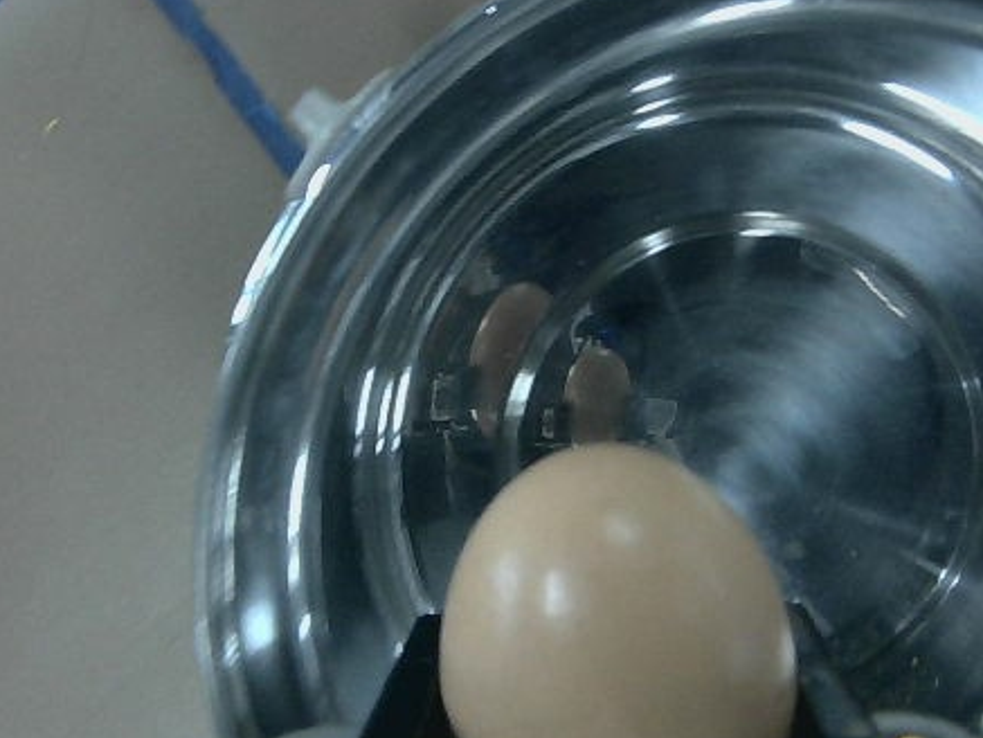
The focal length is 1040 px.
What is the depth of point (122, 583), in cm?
32.3
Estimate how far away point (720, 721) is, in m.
0.125
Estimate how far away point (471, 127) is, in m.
0.202
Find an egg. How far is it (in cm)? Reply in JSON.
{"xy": [619, 667], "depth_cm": 12.6}
